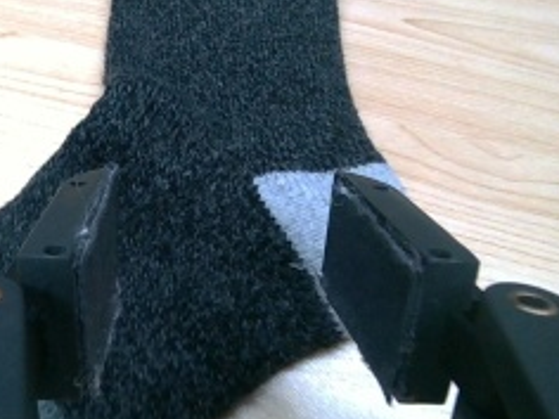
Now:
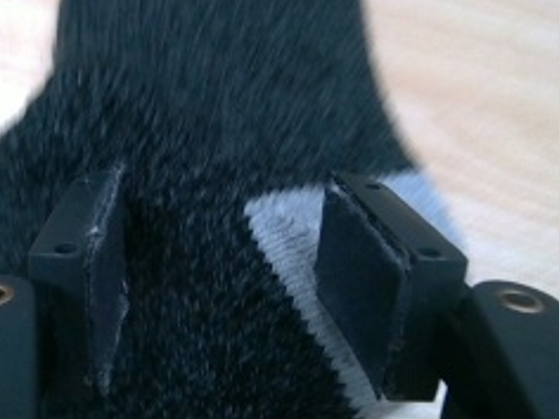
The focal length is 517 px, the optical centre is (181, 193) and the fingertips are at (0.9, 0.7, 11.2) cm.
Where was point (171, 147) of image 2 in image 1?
[196, 136]
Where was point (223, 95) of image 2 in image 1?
[234, 106]
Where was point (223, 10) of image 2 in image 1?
[233, 46]
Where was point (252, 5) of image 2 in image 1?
[255, 42]
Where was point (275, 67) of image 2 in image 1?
[273, 86]
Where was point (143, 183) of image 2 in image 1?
[176, 159]
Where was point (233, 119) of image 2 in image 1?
[241, 122]
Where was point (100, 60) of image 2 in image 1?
[142, 79]
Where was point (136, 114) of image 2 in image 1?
[170, 113]
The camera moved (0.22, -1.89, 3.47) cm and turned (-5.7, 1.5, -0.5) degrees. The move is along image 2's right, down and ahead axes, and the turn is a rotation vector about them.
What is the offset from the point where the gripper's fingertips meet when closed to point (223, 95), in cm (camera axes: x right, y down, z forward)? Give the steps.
In image 1: (234, 106)
Lens distortion: small
Corrected for the turn = (234, 106) rotated by (5.7, -1.5, 0.5) degrees = (222, 53)
Parallax in y = 53 - 95 = -42 px
Pixels from centre = 53 - 193 = -140 px
Depth = (focal length * move down - pixels from centre * move ahead) / parallax = (517 * (-1.89) - (-140) * 3.47) / (-42) = (-977.13 - (-485.8)) / (-42) = -491.33 / (-42) = 11.7 cm
Right of the camera = (x - centre x) * depth / focal length = (223 - 181) * 11.7 / 517 = 1.0 cm
Down from the camera = (y - centre y) * depth / focal length = (95 - 193) * 11.7 / 517 = -2.2 cm
From the fingertips = (right, down, depth) - fingertips = (1.0, -2.2, 11.7) - (0.9, 0.7, 11.2) = (0.1, -2.9, 0.5) cm
Would the fingertips close on that exact spot? no
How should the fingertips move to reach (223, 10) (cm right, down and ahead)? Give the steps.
In image 1: (233, 46)
Lens distortion: small, but there's too little parallax to triangulate reliably
Depth ≈ 14.3 cm
Right of the camera = (x - centre x) * depth / focal length = (223 - 181) * 14.3 / 517 = 1.2 cm
Down from the camera = (y - centre y) * depth / focal length = (10 - 193) * 14.3 / 517 = -5.1 cm
From the fingertips = (right, down, depth) - fingertips = (1.2, -5.1, 14.3) - (0.9, 0.7, 11.2) = (0.3, -5.8, 3.1) cm
Would the fingertips close on that exact spot? no
